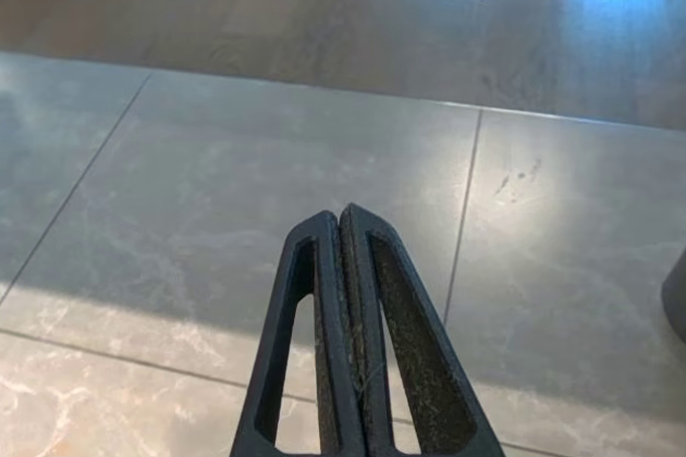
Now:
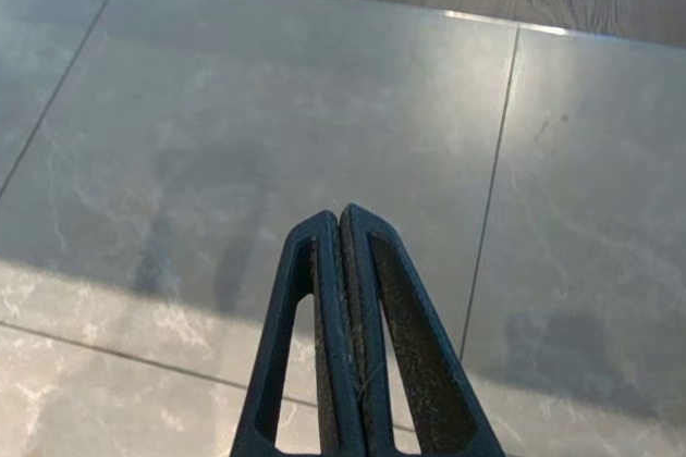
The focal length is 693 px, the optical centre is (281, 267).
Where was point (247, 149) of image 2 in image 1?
[253, 203]
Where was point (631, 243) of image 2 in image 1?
[581, 269]
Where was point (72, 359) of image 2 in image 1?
[98, 367]
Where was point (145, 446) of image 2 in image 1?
[161, 436]
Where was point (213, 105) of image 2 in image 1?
[225, 170]
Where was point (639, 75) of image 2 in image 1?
[583, 143]
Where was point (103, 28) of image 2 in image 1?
[134, 114]
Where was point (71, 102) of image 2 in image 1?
[105, 169]
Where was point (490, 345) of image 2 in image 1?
[463, 350]
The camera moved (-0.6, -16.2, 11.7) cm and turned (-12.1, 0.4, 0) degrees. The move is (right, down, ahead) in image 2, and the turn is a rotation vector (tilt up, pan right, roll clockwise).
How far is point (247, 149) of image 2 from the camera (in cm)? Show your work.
Match in image 1: (253, 203)
Lens distortion: small
With the camera's turn undone = (253, 203) rotated by (12.1, -0.4, 0) degrees = (247, 50)
Disparity in y = 50 − 149 = -99 px
Pixels from centre = 50 − 267 = -217 px
Depth = (focal length × move down − pixels from centre × move ahead) / disparity = (693 × (-16.2) − (-217) × 11.7) / (-99) = (-11226.6 − (-2538.9)) / (-99) = -8687.7 / (-99) = 87.8 cm
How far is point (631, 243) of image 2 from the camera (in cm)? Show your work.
Match in image 1: (581, 269)
Lens distortion: small
With the camera's turn undone = (581, 269) rotated by (12.1, -0.4, 0) degrees = (582, 121)
Disparity in y = 121 − 243 = -122 px
Pixels from centre = 121 − 267 = -146 px
Depth = (focal length × move down − pixels from centre × move ahead) / disparity = (693 × (-16.2) − (-146) × 11.7) / (-122) = (-11226.6 − (-1708.2)) / (-122) = -9518.4 / (-122) = 78.0 cm
